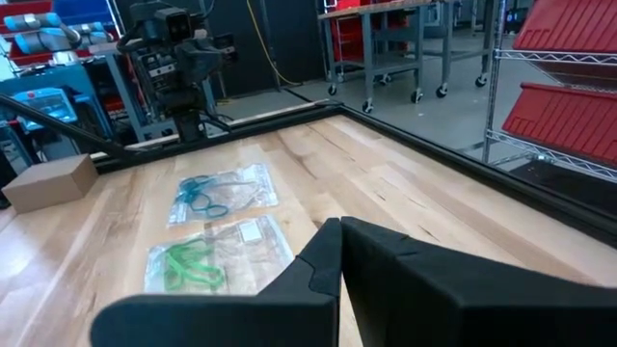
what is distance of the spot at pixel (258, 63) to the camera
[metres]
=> 4.254
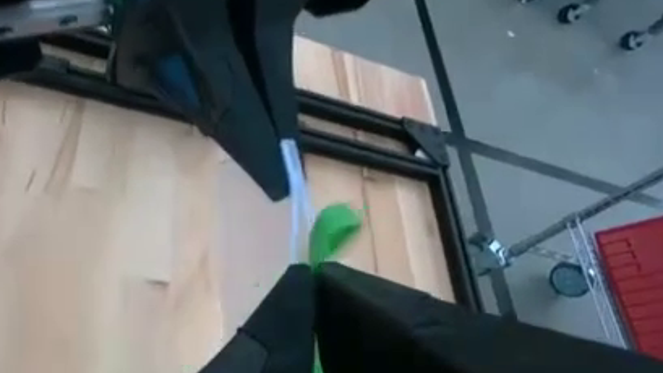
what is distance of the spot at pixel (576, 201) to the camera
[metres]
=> 2.293
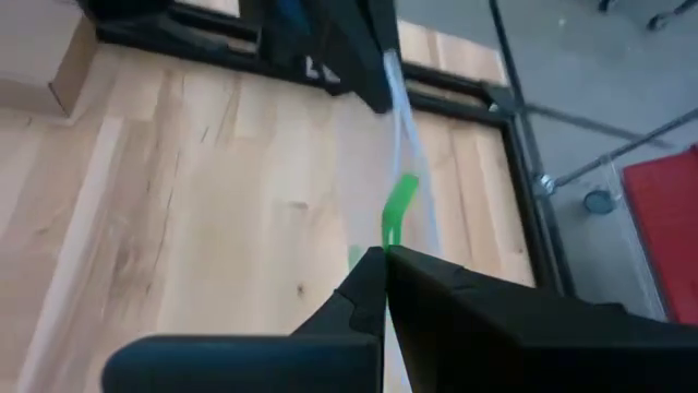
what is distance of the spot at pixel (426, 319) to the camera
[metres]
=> 0.063
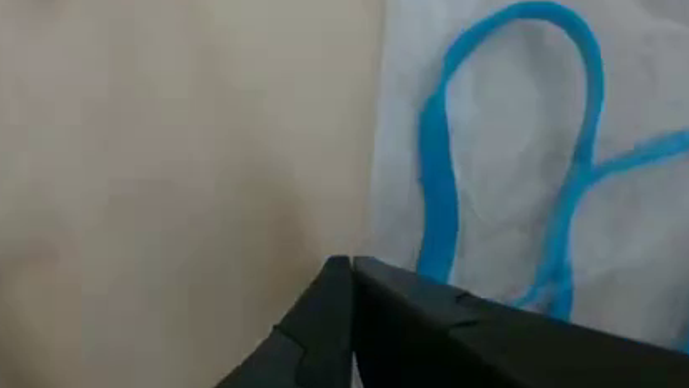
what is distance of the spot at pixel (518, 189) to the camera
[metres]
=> 0.116
